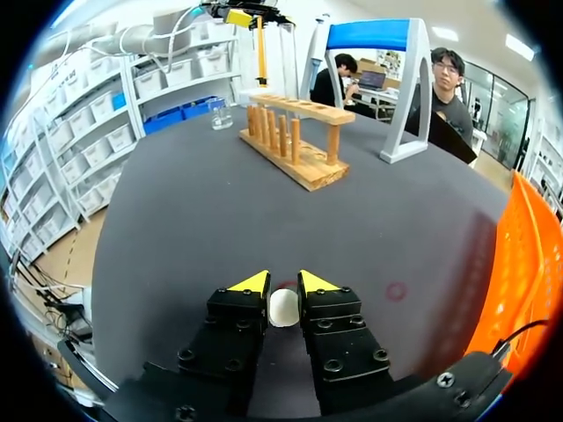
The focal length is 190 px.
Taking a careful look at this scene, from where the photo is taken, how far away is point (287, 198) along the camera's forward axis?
21.2 centimetres

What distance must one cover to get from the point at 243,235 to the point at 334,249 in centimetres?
8.6

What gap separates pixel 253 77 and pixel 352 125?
229.8cm

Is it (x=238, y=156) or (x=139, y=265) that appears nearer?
(x=139, y=265)

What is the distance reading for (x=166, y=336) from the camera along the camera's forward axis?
0.313ft

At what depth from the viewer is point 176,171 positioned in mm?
284

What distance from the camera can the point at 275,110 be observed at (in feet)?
1.844

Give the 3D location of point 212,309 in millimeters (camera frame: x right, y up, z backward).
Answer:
(-31, -45, -66)

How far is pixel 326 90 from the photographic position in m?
1.434

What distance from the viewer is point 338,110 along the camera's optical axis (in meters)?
0.194

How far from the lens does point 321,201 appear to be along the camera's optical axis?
0.669 ft

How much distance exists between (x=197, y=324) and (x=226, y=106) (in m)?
0.465

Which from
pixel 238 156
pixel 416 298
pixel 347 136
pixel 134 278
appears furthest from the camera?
pixel 347 136

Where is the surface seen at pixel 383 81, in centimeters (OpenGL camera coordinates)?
(112.1, 142.5, -155.8)

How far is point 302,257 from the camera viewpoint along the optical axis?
0.152 meters

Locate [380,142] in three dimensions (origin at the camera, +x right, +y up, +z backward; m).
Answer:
(0.197, 0.130, -0.333)

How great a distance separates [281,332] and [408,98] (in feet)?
1.087

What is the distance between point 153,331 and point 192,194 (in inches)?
7.01

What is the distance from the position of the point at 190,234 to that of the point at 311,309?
15.7 cm

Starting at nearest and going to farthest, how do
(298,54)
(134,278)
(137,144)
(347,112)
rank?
(134,278) → (347,112) → (137,144) → (298,54)

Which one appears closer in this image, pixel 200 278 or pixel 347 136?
pixel 200 278

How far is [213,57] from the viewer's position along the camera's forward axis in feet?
4.108
